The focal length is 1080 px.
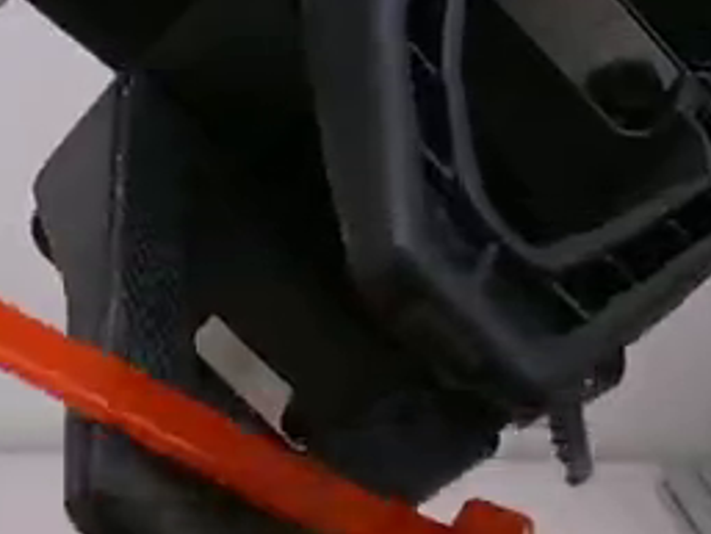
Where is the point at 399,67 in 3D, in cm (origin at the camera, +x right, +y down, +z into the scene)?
(0.3, -1.5, 8.3)

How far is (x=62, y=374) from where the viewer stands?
8.1 centimetres

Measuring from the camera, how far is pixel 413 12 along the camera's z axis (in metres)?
0.098

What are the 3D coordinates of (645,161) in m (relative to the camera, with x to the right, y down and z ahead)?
(0.034, -0.012, 0.124)

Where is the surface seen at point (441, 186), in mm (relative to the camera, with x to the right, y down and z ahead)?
(6, -6, 77)

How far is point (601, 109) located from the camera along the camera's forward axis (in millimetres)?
126

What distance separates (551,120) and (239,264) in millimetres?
41

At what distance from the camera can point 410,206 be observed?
0.231 feet

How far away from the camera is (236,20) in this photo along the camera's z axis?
5.44 inches

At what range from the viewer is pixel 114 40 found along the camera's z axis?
0.161 meters

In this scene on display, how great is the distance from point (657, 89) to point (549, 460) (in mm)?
888

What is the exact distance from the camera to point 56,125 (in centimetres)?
88.2

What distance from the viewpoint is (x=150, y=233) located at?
0.362 ft

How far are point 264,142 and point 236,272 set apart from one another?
1.9 cm

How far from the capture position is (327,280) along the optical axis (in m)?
0.133
